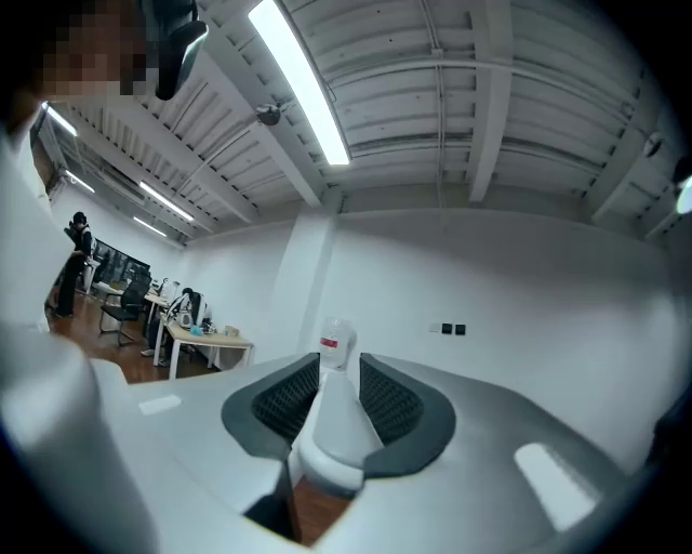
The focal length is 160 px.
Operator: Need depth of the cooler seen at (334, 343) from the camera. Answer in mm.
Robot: 1344 mm
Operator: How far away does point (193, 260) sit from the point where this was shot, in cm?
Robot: 370.4 cm
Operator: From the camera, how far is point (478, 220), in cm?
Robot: 142.8 cm
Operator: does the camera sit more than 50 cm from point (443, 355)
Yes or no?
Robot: Yes
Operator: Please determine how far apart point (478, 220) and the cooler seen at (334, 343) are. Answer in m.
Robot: 1.949 m
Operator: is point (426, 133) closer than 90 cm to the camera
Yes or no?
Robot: No
